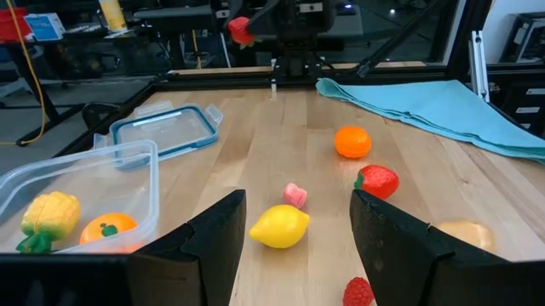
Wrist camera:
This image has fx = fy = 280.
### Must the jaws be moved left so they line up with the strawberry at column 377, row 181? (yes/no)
no

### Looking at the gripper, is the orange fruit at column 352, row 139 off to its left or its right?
right

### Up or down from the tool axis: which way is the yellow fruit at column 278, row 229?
down

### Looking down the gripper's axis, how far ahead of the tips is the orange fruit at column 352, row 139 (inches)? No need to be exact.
~11 inches

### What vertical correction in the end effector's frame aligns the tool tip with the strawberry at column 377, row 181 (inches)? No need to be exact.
3 inches down

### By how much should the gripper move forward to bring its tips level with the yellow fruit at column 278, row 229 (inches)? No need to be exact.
~5 inches

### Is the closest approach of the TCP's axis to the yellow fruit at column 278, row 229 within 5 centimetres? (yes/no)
no

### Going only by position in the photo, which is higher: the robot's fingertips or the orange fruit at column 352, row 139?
the orange fruit at column 352, row 139

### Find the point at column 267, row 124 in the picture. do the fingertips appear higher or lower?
lower

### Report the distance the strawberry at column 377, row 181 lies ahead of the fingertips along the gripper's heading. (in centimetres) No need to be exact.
~19 centimetres

